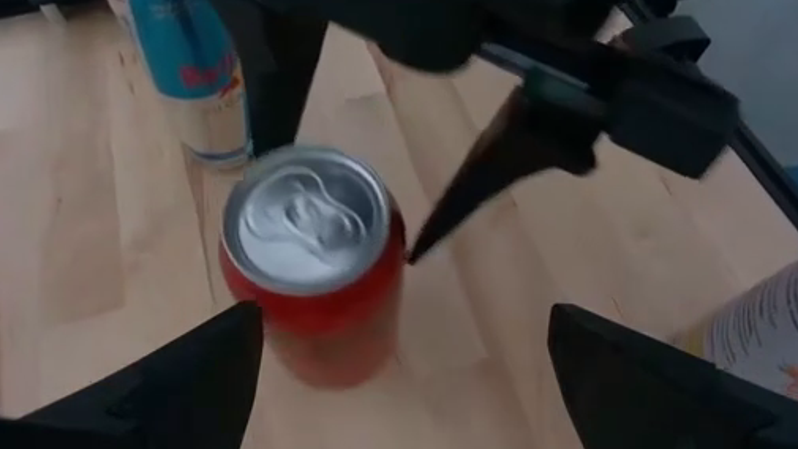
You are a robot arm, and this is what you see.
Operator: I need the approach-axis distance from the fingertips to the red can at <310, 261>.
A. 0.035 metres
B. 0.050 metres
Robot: B
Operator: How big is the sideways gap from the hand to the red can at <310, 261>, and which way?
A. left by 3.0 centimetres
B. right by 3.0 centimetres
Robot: A
